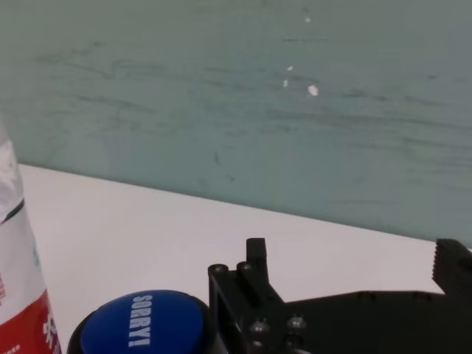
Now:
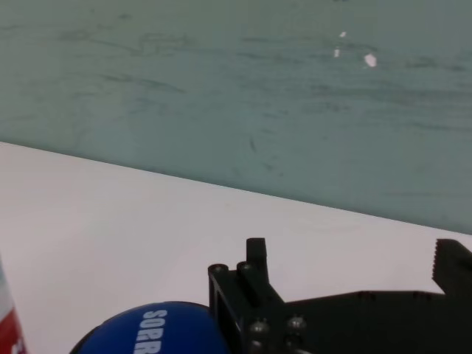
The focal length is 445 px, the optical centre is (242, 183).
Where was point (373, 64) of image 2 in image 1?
[315, 93]
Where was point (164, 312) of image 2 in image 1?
[150, 296]
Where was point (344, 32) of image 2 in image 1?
[291, 66]
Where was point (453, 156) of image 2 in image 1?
[380, 169]
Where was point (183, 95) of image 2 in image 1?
[152, 115]
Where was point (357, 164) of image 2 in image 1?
[305, 176]
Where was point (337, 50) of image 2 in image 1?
[286, 81]
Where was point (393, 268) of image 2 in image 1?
[333, 262]
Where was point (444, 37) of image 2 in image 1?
[370, 74]
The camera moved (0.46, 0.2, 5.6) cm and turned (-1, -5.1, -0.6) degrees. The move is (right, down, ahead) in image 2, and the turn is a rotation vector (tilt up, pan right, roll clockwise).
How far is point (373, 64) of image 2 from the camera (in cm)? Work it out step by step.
Same point in image 1: (315, 93)
Lens distortion: small
Corrected for the turn = (315, 93) rotated by (1, 5.1, 0.6) degrees = (358, 84)
Disparity in y = 84 - 64 = 20 px
Pixels from centre = 84 - 183 = -99 px
Depth = (focal length * move down - pixels from centre * move ahead) / disparity = (445 * 0.2 - (-99) * 5.6) / 20 = (89 - (-554.4)) / 20 = 643.4 / 20 = 32.2 cm
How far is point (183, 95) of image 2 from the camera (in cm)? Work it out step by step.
Same point in image 1: (152, 115)
Lens distortion: small
Corrected for the turn = (152, 115) rotated by (1, 5.1, 0.6) degrees = (193, 107)
Disparity in y = 107 - 95 = 12 px
Pixels from centre = 107 - 183 = -76 px
Depth = (focal length * move down - pixels from centre * move ahead) / disparity = (445 * 0.2 - (-76) * 5.6) / 12 = (89 - (-425.6)) / 12 = 514.6 / 12 = 42.9 cm
